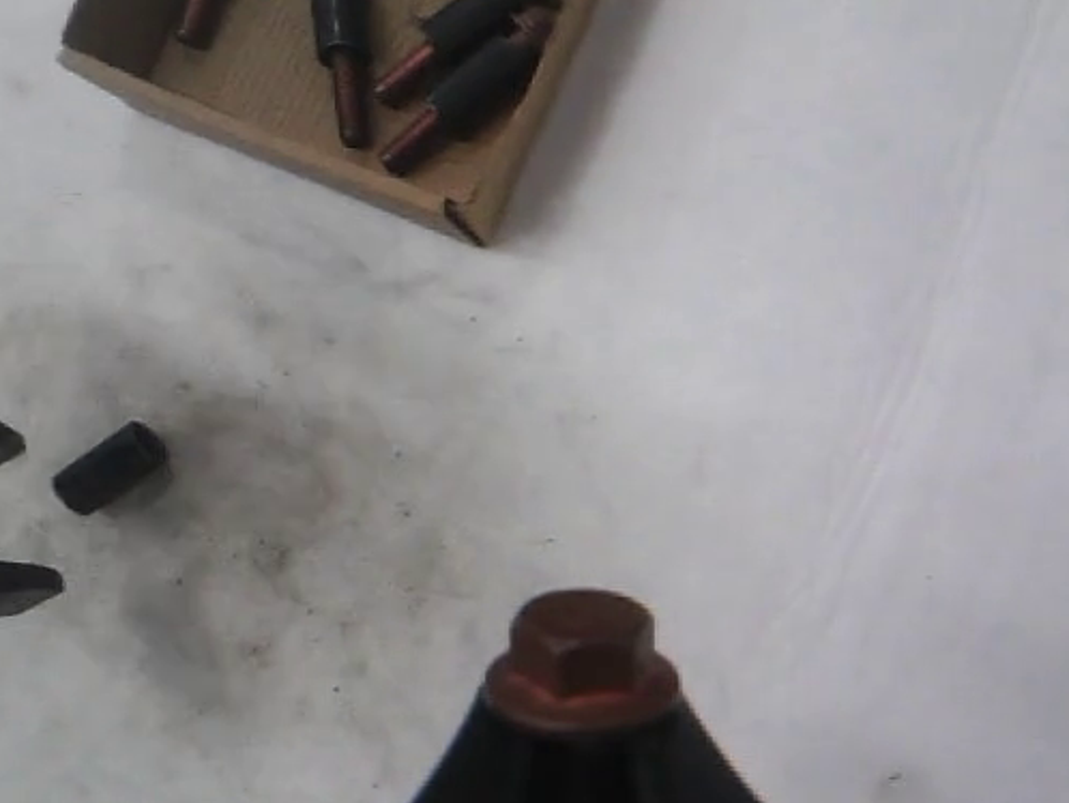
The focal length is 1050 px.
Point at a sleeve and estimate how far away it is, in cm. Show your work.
Position in the image: (108, 464)
Edge pixels: (96, 447), (128, 493)
Apparent size = sqrt((128 - 96)**2 + (493 - 447)**2) = 56 px
True size ~ 1.9 cm
Distance from the camera = focal length * true size / apparent size = 1050 * 1.9 / 56 = 35.6 cm
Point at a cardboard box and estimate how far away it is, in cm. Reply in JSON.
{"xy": [280, 144], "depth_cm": 33.8}
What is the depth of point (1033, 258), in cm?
32.6
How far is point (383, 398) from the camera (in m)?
0.36
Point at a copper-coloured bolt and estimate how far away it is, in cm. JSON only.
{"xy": [582, 662], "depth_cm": 10.1}
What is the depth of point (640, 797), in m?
0.10
